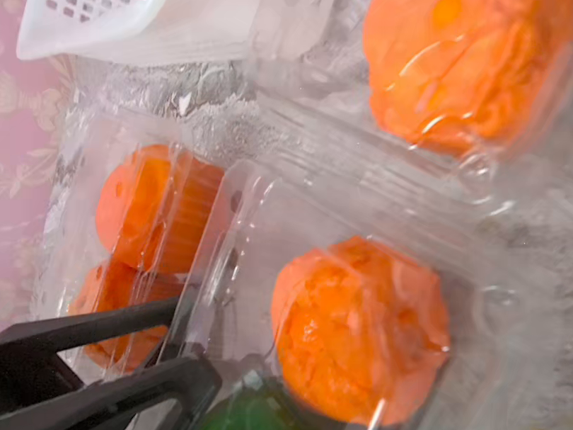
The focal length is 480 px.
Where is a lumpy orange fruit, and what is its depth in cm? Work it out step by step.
Position in the image: (358, 307)
Endpoints: (273, 291), (437, 371)
Span in the image = sqrt((437 - 273)^2 + (371 - 291)^2) = 182 px
Real span: about 6.4 cm
Depth = focal length * real span / span in the image = 480 * 6.4 / 182 = 16.9 cm
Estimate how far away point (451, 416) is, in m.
0.176
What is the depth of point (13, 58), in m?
0.712
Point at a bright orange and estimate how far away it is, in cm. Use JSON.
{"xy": [476, 15], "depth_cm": 13.3}
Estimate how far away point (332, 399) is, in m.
0.157
